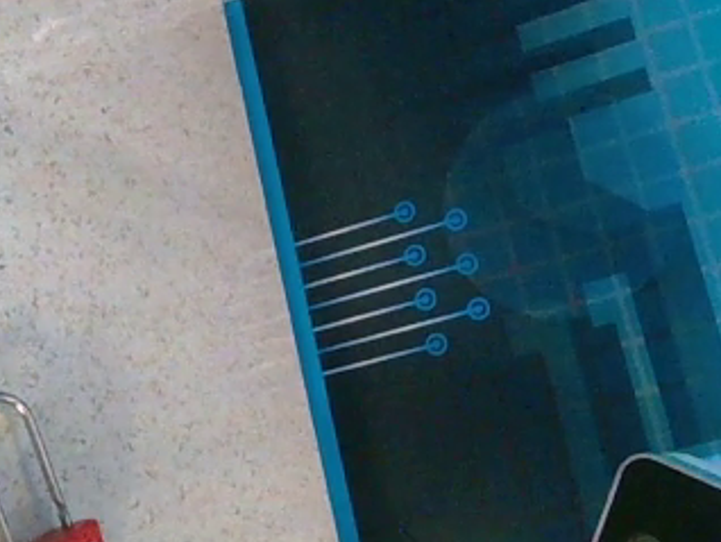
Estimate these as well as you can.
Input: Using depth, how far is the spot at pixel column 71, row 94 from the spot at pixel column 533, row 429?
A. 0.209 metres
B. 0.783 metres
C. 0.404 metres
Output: C. 0.404 metres
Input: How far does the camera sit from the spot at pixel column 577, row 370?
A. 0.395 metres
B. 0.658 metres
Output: B. 0.658 metres
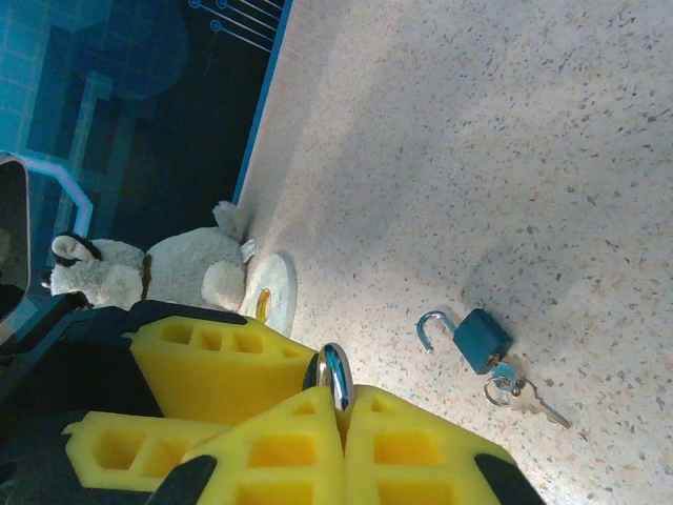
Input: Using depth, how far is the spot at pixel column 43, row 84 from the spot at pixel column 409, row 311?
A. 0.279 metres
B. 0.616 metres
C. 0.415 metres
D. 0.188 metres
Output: B. 0.616 metres
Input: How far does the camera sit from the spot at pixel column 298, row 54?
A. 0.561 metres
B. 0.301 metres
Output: A. 0.561 metres
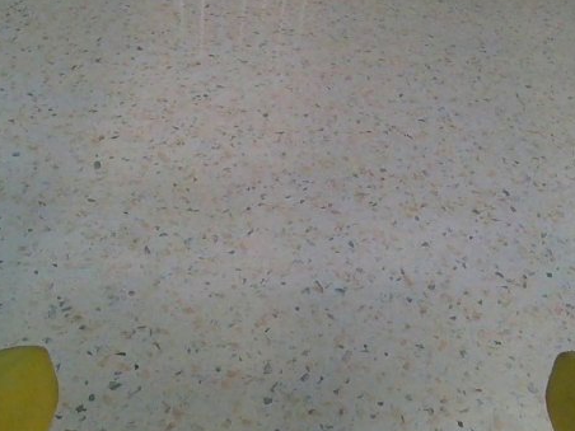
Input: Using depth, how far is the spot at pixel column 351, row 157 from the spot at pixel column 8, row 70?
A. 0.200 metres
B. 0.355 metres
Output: A. 0.200 metres
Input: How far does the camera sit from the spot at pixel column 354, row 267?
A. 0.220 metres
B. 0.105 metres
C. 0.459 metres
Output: A. 0.220 metres
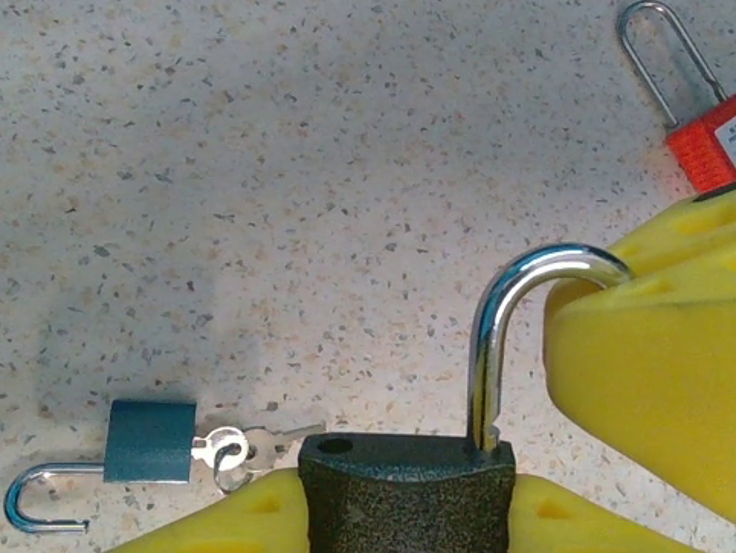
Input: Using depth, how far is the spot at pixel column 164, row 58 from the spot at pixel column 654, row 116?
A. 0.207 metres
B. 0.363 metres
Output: A. 0.207 metres
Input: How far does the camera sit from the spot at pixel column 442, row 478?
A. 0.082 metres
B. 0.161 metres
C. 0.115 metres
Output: A. 0.082 metres
